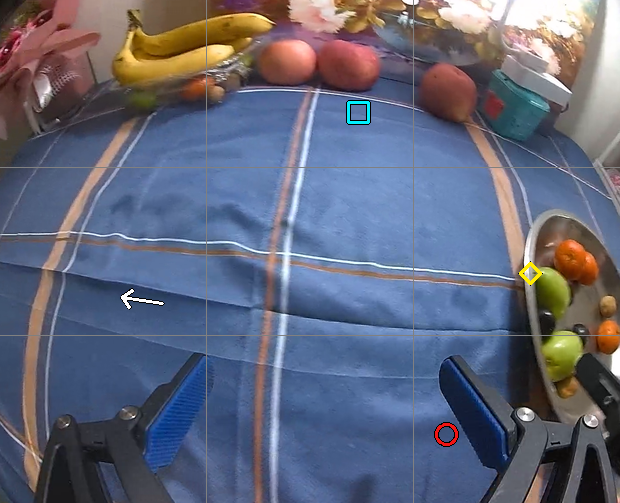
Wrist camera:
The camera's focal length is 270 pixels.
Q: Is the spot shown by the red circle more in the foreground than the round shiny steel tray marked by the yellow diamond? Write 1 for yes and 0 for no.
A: 1
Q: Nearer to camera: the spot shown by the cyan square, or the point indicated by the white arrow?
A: Of the spot shown by the cyan square and the point indicated by the white arrow, the lower depth value goes to the point indicated by the white arrow.
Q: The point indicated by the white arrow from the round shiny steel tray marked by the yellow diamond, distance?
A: The real-world distance between the point indicated by the white arrow and the round shiny steel tray marked by the yellow diamond is approximately 29.9cm.
